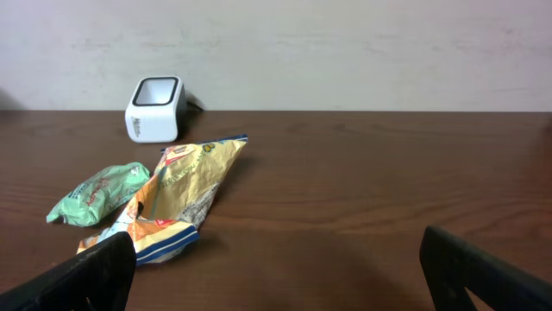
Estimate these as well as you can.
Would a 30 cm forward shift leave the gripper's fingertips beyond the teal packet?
yes
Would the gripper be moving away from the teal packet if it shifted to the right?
yes
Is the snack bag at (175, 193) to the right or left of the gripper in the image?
left
